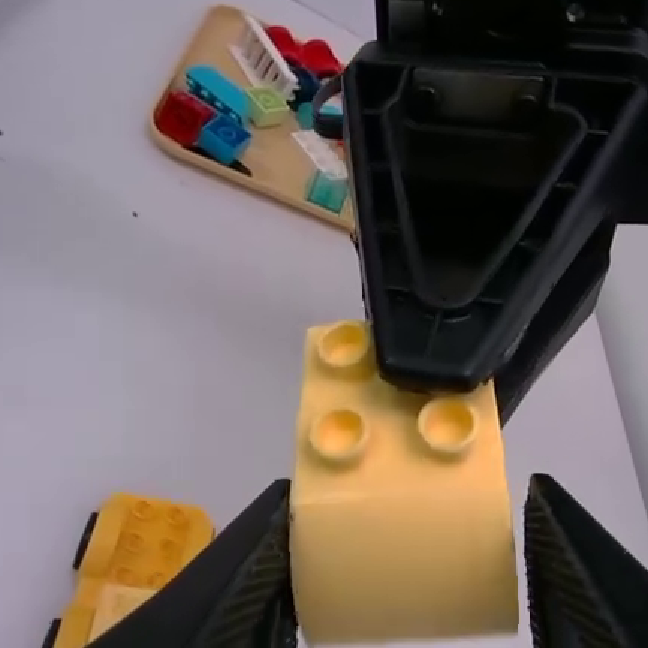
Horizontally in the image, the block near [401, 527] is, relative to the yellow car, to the right.
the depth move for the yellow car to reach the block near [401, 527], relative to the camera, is closer
